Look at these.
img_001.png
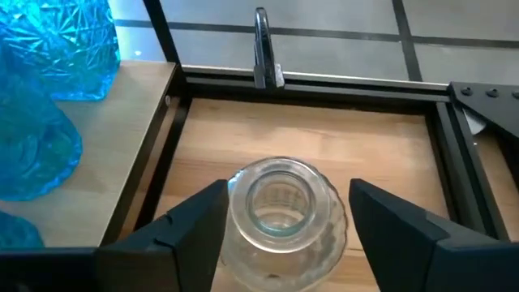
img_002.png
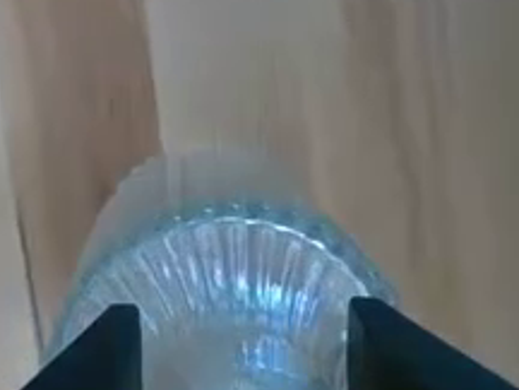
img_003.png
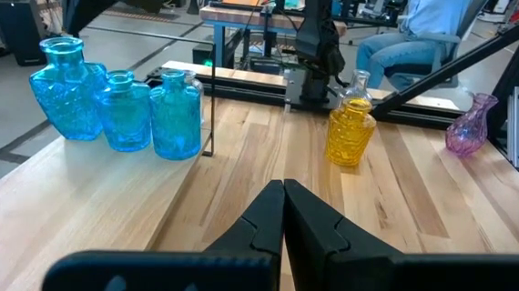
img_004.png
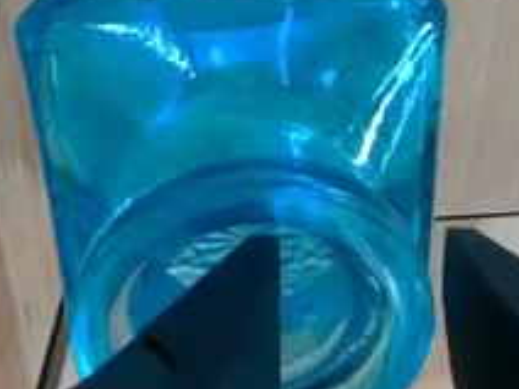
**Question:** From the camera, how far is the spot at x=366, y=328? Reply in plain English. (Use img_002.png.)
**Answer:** Somewhere near 9.7 centimetres.

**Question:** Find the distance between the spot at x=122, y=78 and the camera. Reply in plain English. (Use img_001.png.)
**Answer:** 20.2 centimetres, roughly.

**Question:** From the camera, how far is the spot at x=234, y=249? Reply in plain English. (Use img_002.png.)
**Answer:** It's about 10.8 centimetres away.

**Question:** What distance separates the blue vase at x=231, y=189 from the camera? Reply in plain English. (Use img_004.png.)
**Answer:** Around 11.9 centimetres.

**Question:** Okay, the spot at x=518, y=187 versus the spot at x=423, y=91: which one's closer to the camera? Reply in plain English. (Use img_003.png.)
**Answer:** The spot at x=518, y=187.

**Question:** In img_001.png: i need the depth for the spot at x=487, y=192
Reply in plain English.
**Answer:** Looks like 17.7 centimetres.

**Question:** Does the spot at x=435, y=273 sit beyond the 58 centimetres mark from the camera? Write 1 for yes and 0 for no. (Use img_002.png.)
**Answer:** 0

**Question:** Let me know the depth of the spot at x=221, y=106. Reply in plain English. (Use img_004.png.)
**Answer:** Its depth is about 12.2 centimetres.

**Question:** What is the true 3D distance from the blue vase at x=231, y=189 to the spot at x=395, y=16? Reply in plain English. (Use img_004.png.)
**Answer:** The distance is about 3.7 centimetres.

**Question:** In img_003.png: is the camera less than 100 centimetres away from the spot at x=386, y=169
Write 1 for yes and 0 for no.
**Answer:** 1

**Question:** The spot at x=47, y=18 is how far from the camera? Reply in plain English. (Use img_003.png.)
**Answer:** Somewhere near 364.0 centimetres.

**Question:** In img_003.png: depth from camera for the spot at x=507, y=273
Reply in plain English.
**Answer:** 3.6 centimetres.

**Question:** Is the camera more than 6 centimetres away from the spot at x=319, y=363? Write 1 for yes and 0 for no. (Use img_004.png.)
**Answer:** 1

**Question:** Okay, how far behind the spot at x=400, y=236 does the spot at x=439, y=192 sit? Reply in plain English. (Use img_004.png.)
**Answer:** The spot at x=439, y=192 is 12.1 centimetres farther back.

